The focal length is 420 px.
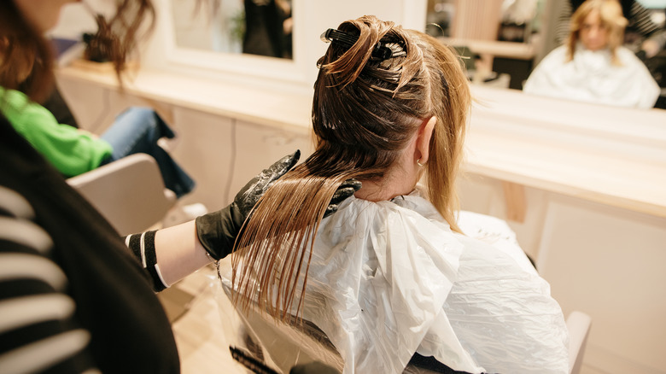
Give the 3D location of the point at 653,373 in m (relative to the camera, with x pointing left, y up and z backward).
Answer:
(-1.14, -0.67, -1.51)

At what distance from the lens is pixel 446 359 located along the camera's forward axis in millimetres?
737

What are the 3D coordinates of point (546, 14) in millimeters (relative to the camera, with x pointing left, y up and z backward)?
(-689, 557, -1360)

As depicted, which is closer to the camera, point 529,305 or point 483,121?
point 529,305

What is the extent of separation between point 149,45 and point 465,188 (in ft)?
6.21

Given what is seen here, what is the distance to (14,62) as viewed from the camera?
1.08 ft

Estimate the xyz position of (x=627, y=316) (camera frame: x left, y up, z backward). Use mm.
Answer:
(-1035, -455, -1485)

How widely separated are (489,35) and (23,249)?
4.92 ft

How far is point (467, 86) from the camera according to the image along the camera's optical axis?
871 mm

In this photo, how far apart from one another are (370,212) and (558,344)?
43 cm

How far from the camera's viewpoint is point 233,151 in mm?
2268

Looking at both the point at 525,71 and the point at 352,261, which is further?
the point at 525,71

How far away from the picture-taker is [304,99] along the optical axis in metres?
1.90

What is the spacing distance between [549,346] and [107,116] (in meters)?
2.92

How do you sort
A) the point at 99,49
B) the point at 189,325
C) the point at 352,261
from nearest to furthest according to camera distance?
the point at 99,49
the point at 352,261
the point at 189,325

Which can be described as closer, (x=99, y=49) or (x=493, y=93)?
(x=99, y=49)

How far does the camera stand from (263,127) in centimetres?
207

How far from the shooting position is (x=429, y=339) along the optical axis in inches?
28.9

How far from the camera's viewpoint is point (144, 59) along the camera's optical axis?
2.44 meters

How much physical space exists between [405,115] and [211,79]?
68.1 inches

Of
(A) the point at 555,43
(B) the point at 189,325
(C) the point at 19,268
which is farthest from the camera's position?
(B) the point at 189,325

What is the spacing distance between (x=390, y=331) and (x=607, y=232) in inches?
43.1

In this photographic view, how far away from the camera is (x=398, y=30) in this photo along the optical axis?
758 millimetres
